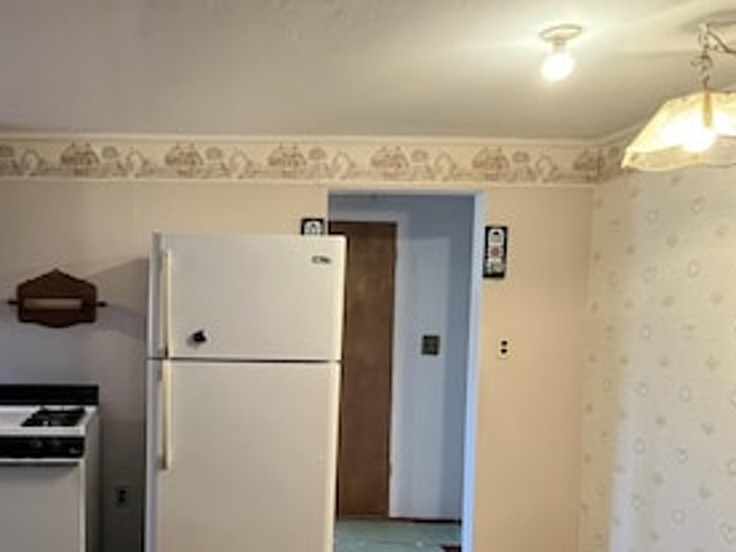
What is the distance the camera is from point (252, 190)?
11.5 ft

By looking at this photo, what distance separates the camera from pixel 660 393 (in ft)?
11.1

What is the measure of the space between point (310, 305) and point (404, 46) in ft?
3.13

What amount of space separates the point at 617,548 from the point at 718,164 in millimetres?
1780

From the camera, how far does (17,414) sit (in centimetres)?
280

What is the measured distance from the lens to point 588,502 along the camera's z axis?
149 inches

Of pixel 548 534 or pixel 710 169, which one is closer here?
pixel 710 169

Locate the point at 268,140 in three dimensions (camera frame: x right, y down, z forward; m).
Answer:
(-0.54, -0.66, 3.53)

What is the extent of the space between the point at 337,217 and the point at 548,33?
2388 mm

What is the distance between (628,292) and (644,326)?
210 mm

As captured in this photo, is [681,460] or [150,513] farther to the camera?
[681,460]

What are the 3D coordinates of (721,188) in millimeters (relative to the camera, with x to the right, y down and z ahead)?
(1291, -293, 3151)

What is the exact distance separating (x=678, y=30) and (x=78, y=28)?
1851 mm

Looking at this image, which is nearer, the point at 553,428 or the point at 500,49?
the point at 500,49

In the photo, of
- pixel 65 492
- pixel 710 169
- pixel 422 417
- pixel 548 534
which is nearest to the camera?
pixel 65 492

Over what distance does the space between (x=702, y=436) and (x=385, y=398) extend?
1.99 meters

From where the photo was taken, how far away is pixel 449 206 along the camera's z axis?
488cm

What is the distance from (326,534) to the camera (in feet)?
8.91

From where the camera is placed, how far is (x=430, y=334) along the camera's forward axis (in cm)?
478

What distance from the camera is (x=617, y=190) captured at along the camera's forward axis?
3.80m

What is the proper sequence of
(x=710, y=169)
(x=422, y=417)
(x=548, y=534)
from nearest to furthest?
(x=710, y=169)
(x=548, y=534)
(x=422, y=417)

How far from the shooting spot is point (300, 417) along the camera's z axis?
106 inches

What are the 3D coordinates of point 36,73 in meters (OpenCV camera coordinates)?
(-1.24, -0.75, 2.43)
